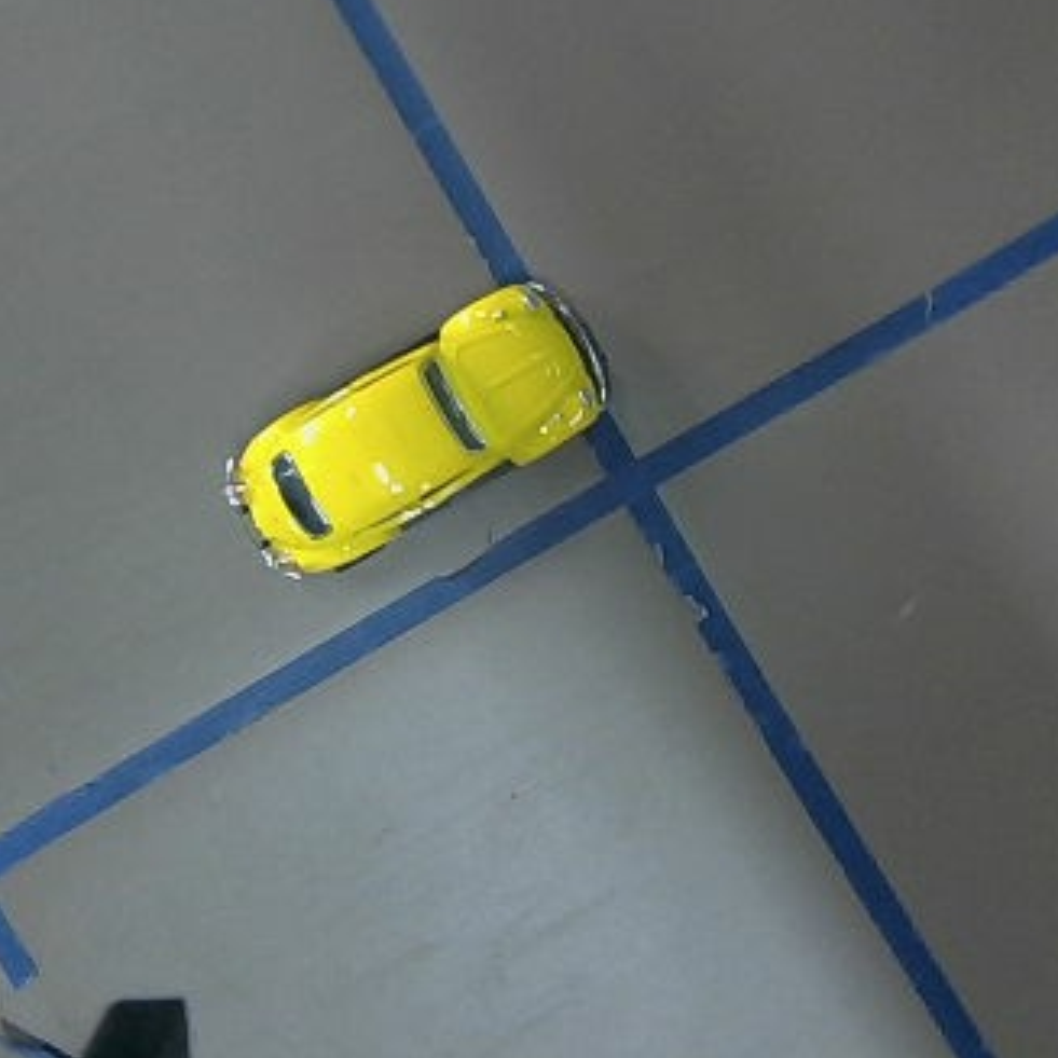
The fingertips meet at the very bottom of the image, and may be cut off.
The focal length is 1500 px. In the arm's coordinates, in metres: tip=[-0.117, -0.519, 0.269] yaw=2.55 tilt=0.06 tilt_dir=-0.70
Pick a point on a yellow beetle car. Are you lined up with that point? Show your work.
Yellow beetle car: pixel (486, 396)
Going straight down, the gripper lands at: (618, 607)
Offset right in the image ≈ -0.033 m
Offset up in the image ≈ 0.061 m
Image right, in the arm's axes = (cos(yaw), sin(yaw)) = (cos(2.55), sin(2.55)) = (-0.830, 0.558)
Image up, in the arm's axes = (-sin(yaw), cos(yaw)) = (-0.558, -0.830)
Move = offset right × image right + offset up × image up = -0.033 × (-0.830, 0.558) + 0.061 × (-0.558, -0.830) = (-0.007, -0.069) m
New position = tip + move = (-0.117, -0.519) + (-0.007, -0.069) = (-0.124, -0.588) m
Length of the move = √((-0.007)² + (-0.069)²) = 0.069 m
Lined up (within 0.02 m)? 0.069 ≥ 0.02, so no
